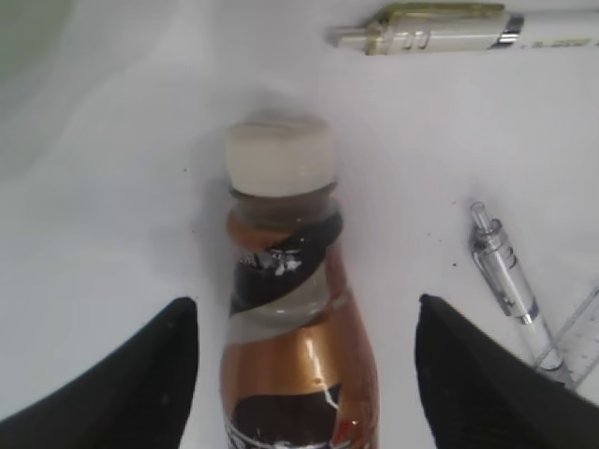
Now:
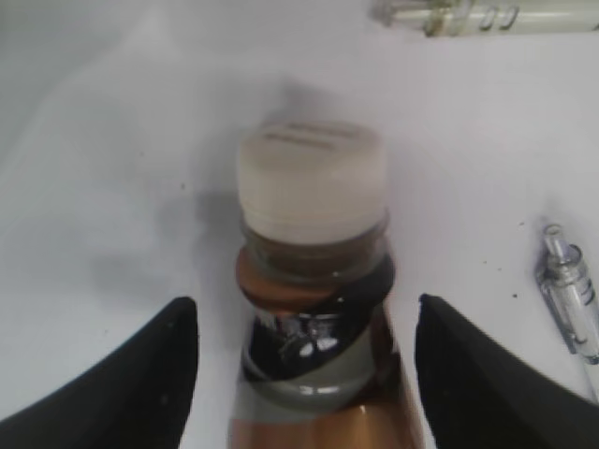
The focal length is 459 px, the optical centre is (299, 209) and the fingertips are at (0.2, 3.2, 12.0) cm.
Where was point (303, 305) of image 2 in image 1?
[274, 241]
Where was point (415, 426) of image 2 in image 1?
[363, 347]
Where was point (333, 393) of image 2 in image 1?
[300, 313]
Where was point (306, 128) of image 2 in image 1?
[274, 118]
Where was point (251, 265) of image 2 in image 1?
[236, 218]
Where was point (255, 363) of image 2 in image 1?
[241, 297]
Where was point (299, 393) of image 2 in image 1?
[274, 314]
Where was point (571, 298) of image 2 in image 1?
[497, 263]
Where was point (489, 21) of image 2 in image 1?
[409, 43]
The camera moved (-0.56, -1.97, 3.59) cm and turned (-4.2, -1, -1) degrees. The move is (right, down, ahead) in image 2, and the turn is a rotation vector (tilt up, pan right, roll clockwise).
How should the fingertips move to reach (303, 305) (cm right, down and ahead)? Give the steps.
Match in image 1: (274, 241)
Lens distortion: small
Corrected for the turn = (274, 241) rotated by (4.2, 1, 1) degrees = (282, 207)
Parallax in y = 207 − 305 = -98 px
Pixels from centre = 207 − 209 = -2 px
Depth = (focal length × move down − pixels from centre × move ahead) ÷ parallax = (459 × (-1.97) − (-2) × 3.59) ÷ (-98) = (-904.23 − (-7.18)) ÷ (-98) = -897.05 ÷ (-98) = 9.2 cm
Right of the camera = (x − centre x) × depth ÷ focal length = (303 − 299) × 9.2 ÷ 459 = 0.1 cm
Down from the camera = (y − centre y) × depth ÷ focal length = (305 − 209) × 9.2 ÷ 459 = 1.9 cm
Offset = (right, down, depth) − fingertips = (0.1, 1.9, 9.2) − (0.2, 3.2, 12.0) = (-0.1, -1.3, -2.8) cm
Is that point where the fingertips would close? no
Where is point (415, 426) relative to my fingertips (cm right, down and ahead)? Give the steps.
Match in image 1: (363, 347)
Lens distortion: small
Corrected for the turn = (363, 347) rotated by (4.2, 1, 1) degrees = (368, 312)
Parallax in y = 312 − 426 = -114 px
Pixels from centre = 312 − 209 = 103 px
Depth = (focal length × move down − pixels from centre × move ahead) ÷ parallax = (459 × (-1.97) − 103 × 3.59) ÷ (-114) = (-904.23 − 369.77) ÷ (-114) = -1274 ÷ (-114) = 11.2 cm
Right of the camera = (x − centre x) × depth ÷ focal length = (415 − 299) × 11.2 ÷ 459 = 2.8 cm
Down from the camera = (y − centre y) × depth ÷ focal length = (426 − 209) × 11.2 ÷ 459 = 5.3 cm
Offset = (right, down, depth) − fingertips = (2.8, 5.3, 11.2) − (0.2, 3.2, 12.0) = (2.6, 2.1, -0.8) cm
Is that point where the fingertips would close? maybe
